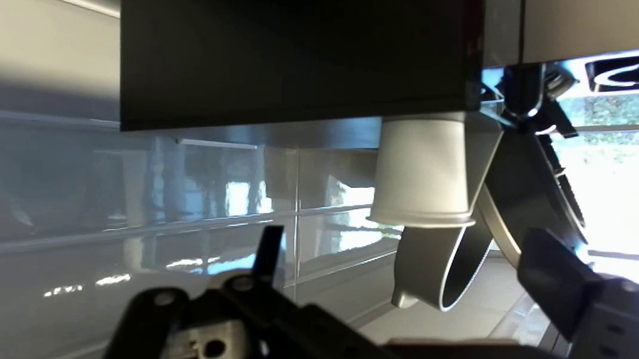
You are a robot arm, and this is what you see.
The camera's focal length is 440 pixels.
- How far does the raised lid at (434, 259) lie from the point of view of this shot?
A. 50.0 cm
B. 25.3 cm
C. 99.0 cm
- B
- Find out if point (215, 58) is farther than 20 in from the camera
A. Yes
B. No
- B
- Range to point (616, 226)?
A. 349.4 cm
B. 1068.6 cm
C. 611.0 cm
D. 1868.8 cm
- A
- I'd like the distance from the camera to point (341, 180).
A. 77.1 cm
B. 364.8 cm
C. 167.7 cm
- A
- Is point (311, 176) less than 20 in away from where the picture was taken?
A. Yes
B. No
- B
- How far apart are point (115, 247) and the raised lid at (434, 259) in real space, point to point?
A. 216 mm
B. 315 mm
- B
